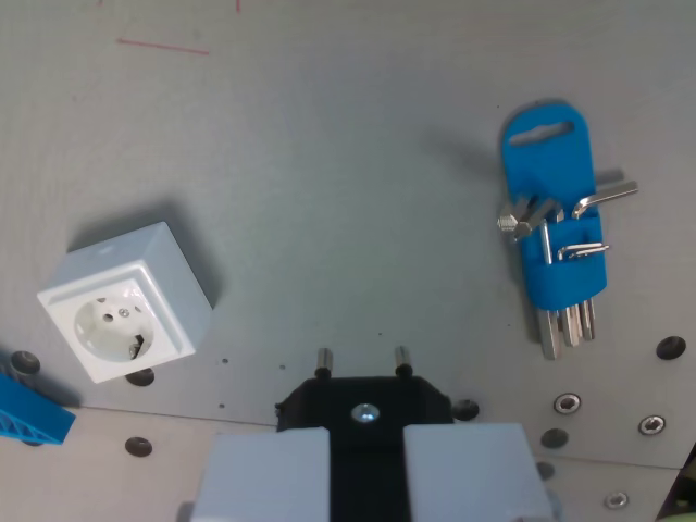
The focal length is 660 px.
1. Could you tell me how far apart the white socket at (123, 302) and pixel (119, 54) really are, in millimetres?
It comes to 128 millimetres.
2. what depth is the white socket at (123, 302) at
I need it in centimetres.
Around 35.4 centimetres.
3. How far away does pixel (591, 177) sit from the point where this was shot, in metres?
That's 0.353 metres.
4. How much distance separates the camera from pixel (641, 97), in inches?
About 13.4 inches.
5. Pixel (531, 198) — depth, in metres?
Depth: 0.335 metres.
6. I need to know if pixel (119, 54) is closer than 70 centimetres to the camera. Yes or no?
Yes.
